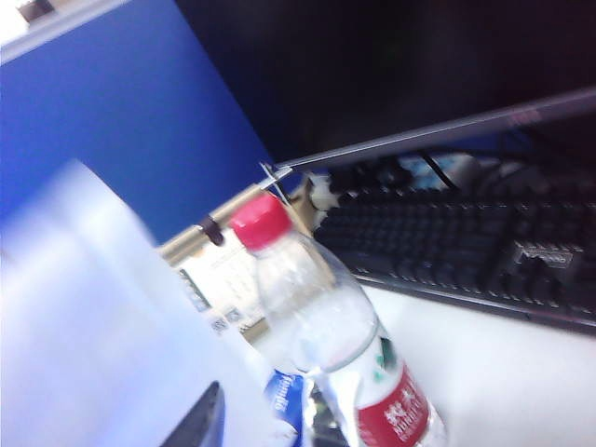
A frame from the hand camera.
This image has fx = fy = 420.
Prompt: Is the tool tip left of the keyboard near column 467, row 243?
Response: Yes

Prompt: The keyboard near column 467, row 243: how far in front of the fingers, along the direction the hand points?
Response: 280 mm

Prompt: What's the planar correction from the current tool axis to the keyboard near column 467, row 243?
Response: Right by 161 mm, then down by 150 mm

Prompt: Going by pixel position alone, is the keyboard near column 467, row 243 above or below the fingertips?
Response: Above

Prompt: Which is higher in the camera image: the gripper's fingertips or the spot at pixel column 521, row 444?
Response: The gripper's fingertips

